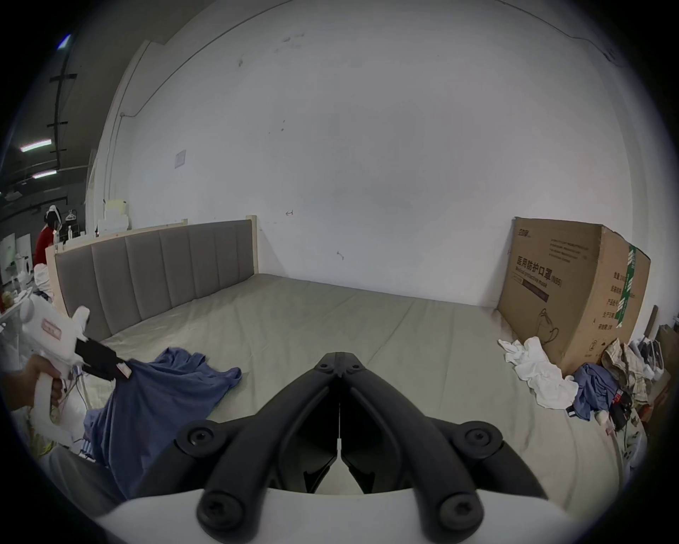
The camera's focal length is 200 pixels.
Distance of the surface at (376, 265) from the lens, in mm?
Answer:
1064
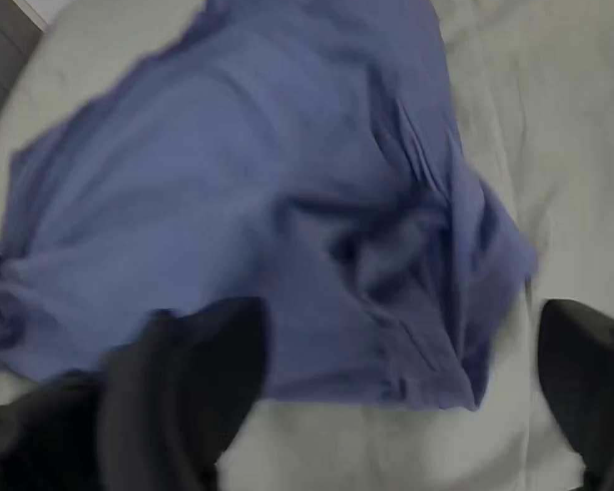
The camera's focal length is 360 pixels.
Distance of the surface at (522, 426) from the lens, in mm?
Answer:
132
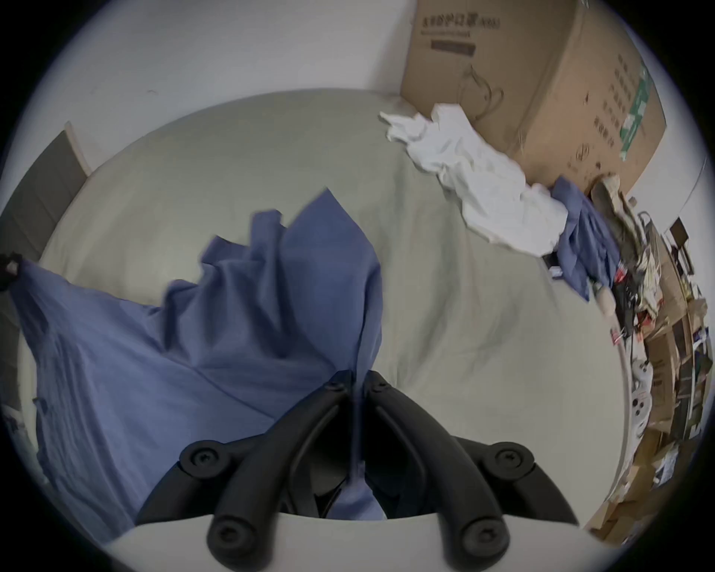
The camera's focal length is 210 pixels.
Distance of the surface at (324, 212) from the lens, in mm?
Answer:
182
